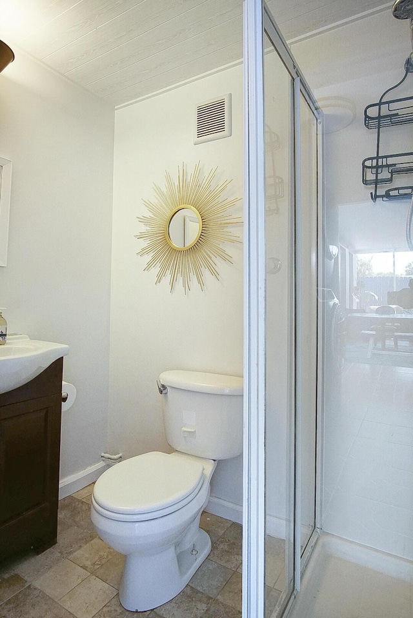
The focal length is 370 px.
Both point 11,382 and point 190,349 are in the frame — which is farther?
point 190,349

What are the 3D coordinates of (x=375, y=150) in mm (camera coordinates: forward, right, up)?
(1343, 610, 570)

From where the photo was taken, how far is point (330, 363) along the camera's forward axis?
4.79ft

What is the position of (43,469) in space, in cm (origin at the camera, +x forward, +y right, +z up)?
(163, -71, -70)

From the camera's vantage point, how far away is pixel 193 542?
162cm

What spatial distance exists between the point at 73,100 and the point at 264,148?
5.46 feet

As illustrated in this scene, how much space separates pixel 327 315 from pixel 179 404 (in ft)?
2.64

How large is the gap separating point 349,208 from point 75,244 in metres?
1.50

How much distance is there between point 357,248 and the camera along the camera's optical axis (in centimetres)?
138

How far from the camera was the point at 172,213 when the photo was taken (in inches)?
82.4

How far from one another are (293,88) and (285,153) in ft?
0.91

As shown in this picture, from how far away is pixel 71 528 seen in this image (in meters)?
1.80

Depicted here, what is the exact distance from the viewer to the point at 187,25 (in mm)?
1660

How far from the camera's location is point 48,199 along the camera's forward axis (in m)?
2.00

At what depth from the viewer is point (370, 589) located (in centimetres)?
121

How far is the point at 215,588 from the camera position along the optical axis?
1456mm

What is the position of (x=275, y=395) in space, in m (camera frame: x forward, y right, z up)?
(1.08, 0.20, -0.25)

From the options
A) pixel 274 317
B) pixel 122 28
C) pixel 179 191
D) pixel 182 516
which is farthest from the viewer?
pixel 179 191

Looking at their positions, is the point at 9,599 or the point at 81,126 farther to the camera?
the point at 81,126

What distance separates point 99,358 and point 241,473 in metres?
1.08

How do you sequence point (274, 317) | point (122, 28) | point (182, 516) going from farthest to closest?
1. point (122, 28)
2. point (182, 516)
3. point (274, 317)

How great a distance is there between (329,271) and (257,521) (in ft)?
2.96

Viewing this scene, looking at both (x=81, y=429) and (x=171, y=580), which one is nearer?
(x=171, y=580)
